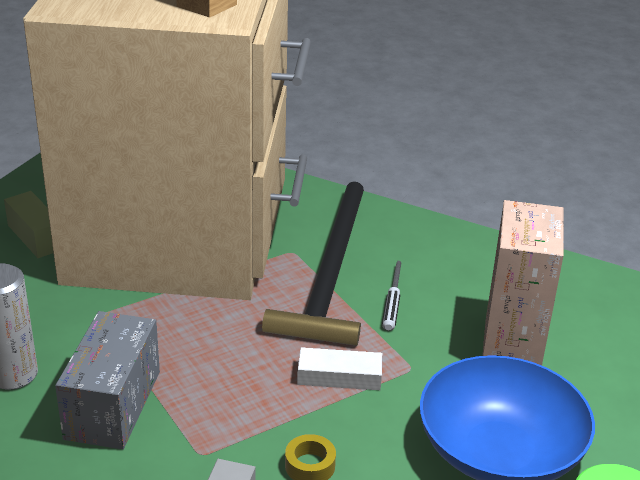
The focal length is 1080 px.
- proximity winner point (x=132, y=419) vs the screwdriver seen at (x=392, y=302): point (x=132, y=419)
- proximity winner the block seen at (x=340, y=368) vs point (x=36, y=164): block seen at (x=340, y=368)
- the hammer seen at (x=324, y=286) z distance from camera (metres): 1.28
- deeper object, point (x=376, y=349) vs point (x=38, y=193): point (x=38, y=193)
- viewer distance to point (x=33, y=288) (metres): 1.30
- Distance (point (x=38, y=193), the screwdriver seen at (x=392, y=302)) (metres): 0.53
